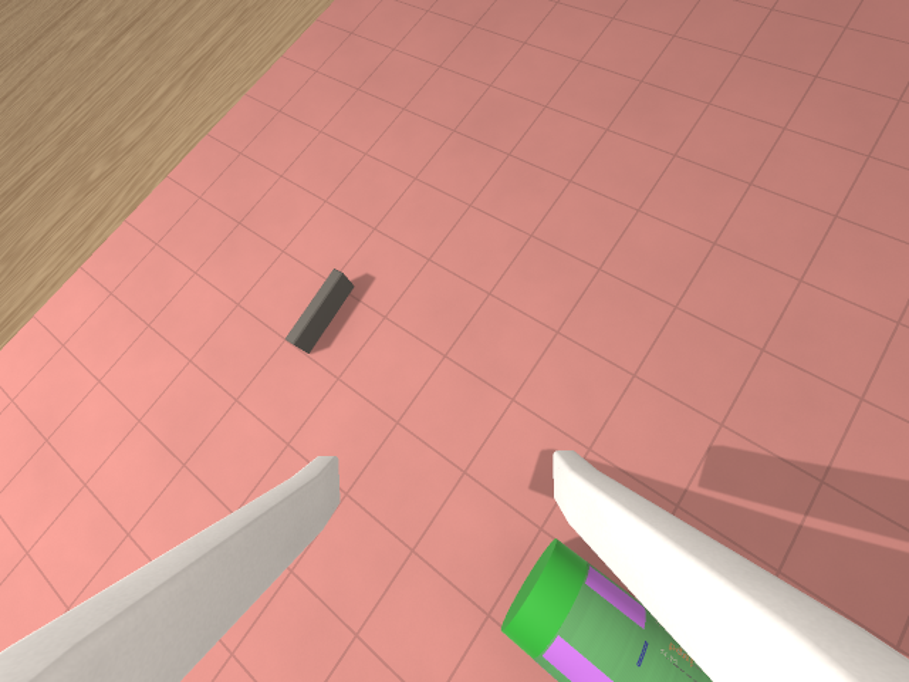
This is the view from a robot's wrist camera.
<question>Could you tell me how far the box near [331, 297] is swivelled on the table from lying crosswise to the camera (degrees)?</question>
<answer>60 degrees</answer>
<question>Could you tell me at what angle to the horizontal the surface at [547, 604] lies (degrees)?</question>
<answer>3 degrees</answer>
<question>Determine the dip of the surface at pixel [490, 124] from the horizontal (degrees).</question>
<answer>0 degrees</answer>
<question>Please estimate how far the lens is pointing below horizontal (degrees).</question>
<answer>69 degrees</answer>
